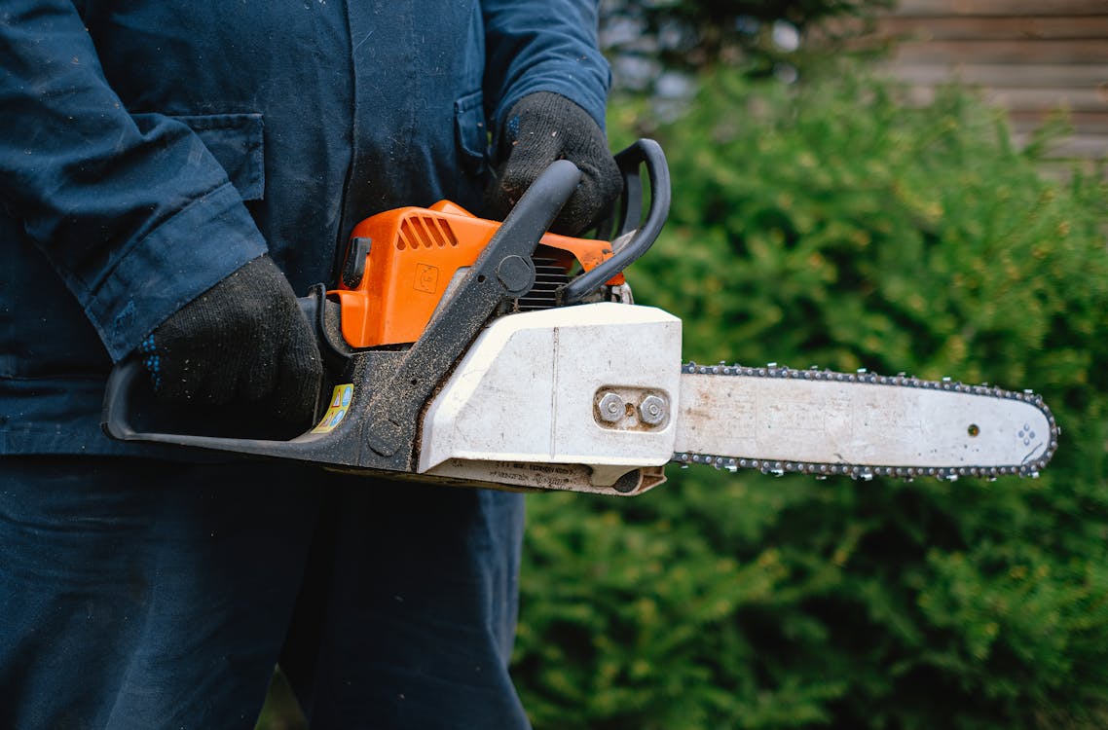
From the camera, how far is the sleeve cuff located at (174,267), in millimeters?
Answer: It's roughly 879 millimeters from the lens.
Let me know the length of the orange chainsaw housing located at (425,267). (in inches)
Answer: around 8.2 inches
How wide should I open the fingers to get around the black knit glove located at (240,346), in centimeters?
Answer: Approximately 12.2 centimeters.
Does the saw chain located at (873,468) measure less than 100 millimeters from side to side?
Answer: yes
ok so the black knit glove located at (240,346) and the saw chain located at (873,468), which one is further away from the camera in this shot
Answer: The saw chain, it's more distant.
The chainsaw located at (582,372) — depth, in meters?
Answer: The depth is 0.918 meters.
